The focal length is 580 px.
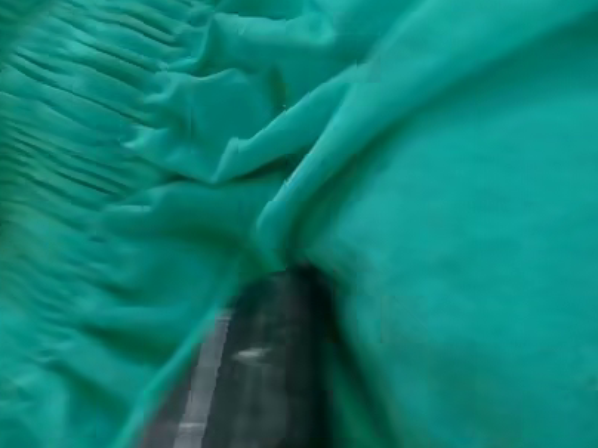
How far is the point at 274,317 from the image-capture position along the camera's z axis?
0.07 meters

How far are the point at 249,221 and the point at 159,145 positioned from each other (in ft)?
0.08

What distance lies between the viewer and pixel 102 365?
105 millimetres

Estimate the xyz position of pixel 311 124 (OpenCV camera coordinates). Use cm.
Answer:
(0.2, -1.5, 9.2)

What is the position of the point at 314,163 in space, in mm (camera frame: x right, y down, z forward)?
(2, -9, 84)

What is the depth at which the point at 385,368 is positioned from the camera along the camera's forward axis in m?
0.07

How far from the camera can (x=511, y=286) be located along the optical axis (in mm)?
59

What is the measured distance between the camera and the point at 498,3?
65 millimetres

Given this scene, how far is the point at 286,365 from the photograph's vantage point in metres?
0.07

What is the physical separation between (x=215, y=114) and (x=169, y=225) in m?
0.02

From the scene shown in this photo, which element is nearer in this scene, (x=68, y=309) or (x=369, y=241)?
(x=369, y=241)

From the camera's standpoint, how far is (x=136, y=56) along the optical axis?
0.380 feet

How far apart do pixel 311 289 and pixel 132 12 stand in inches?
2.87

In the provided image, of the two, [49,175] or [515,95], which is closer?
[515,95]

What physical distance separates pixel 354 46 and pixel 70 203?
0.07 metres

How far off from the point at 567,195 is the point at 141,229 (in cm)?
7.6

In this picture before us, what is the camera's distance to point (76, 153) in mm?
117

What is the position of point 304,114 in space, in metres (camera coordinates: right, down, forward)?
(0.001, -0.017, 0.092)

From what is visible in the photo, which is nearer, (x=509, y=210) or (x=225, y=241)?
(x=509, y=210)

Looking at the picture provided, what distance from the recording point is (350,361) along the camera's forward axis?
0.244ft

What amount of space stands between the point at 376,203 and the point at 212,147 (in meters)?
0.04
